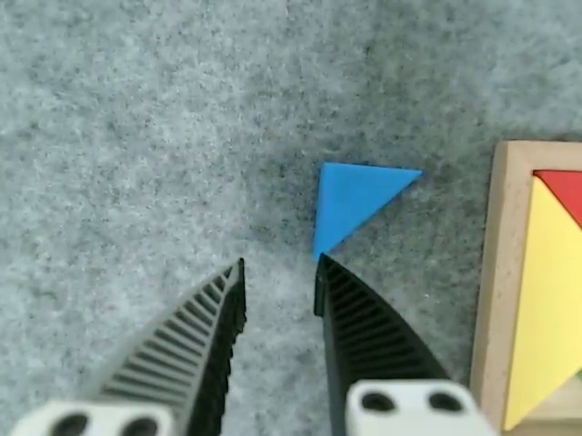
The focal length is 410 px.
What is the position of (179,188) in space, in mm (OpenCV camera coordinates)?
(-33, -8, 132)

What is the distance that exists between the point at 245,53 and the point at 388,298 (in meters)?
0.095

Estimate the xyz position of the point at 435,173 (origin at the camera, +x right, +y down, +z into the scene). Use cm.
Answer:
(5.1, -1.3, 13.8)

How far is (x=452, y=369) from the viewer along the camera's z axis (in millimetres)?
151

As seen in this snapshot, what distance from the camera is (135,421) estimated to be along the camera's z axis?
0.069m

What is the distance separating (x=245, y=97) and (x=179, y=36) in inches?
1.04

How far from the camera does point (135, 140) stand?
12.9cm

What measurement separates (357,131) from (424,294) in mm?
62

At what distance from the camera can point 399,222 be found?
0.459ft

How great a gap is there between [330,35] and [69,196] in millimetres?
96

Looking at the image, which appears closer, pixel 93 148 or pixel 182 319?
pixel 182 319

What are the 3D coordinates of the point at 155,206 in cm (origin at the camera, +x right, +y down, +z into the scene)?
(-4.0, -0.2, 13.3)

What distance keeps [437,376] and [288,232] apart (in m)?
0.068

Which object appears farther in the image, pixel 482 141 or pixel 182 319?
pixel 482 141

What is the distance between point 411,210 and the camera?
140 mm

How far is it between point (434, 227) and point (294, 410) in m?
0.082

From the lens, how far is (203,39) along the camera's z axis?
0.416 feet

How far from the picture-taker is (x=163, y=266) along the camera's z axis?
13.6 cm

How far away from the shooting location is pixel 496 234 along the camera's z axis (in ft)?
0.446

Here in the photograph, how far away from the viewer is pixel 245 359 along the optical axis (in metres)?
0.144
